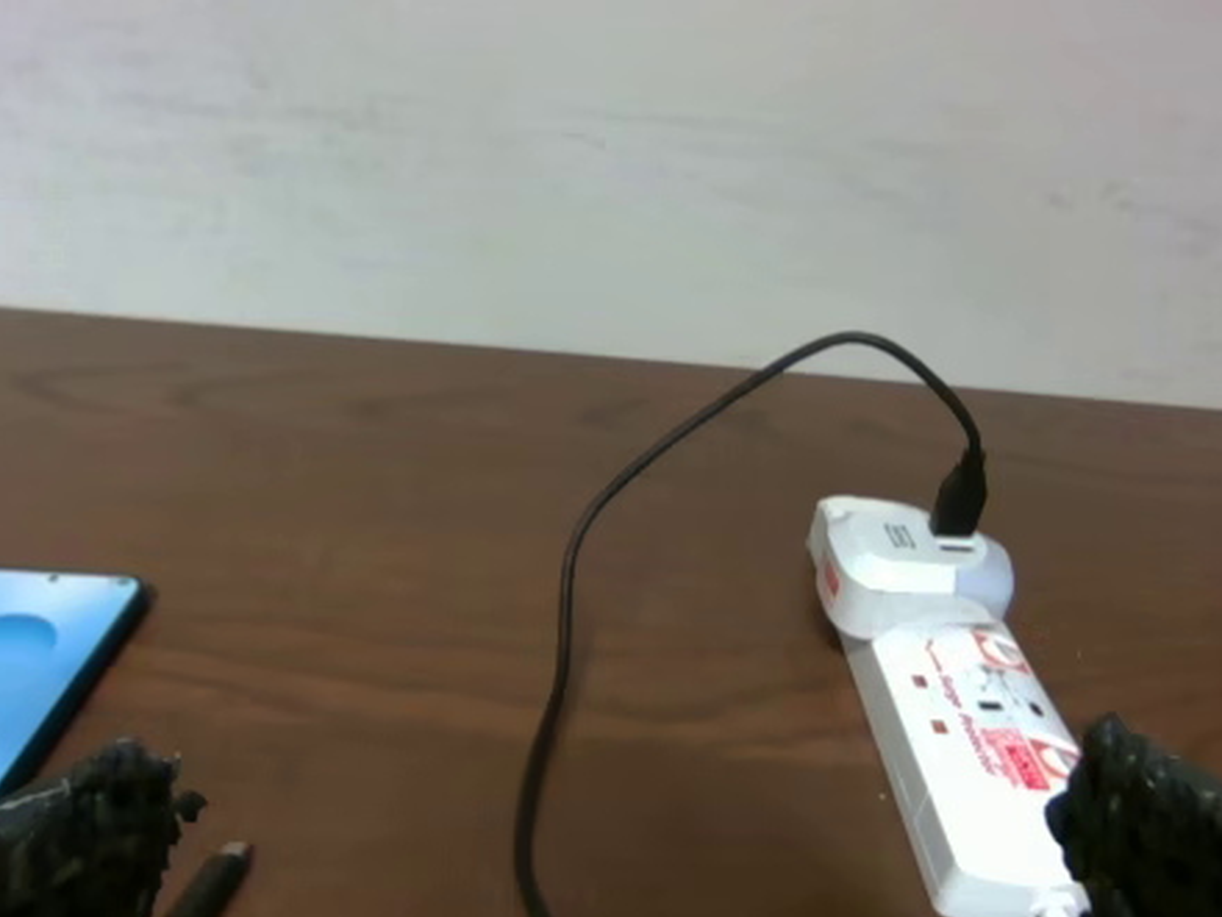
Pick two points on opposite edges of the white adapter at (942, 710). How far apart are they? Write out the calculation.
Actual size ≈ 6.3 cm
Edge pixels: (877, 735), (1035, 676)
Apparent size = √((1035 - 877)² + (735 - 676)²) = 169 px
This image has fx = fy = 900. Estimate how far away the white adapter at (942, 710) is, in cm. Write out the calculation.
Distance from the camera = focal length × actual size / apparent size = 900 × 6.3 / 169 = 33.6 cm
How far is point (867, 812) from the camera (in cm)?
29.9
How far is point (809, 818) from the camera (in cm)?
29.5
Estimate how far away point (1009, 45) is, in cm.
50.3
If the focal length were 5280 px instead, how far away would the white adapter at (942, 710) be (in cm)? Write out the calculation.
Distance from the camera = focal length × actual size / apparent size = 5280 × 6.3 / 169 = 196.8 cm
